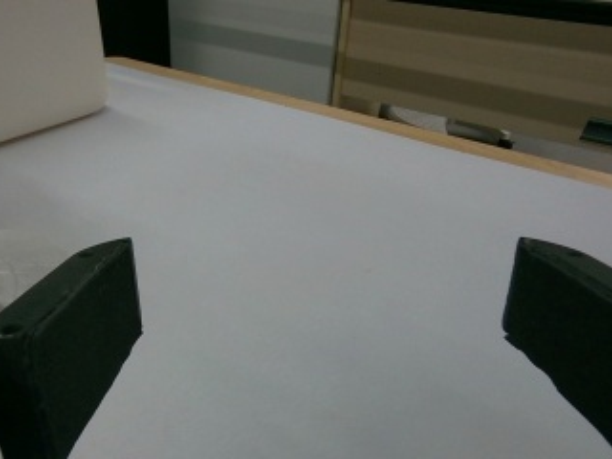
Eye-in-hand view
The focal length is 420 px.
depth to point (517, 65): 1.252 m
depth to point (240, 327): 0.201 m
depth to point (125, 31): 1.578 m
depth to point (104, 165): 0.328 m
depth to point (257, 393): 0.173 m
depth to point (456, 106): 1.391 m
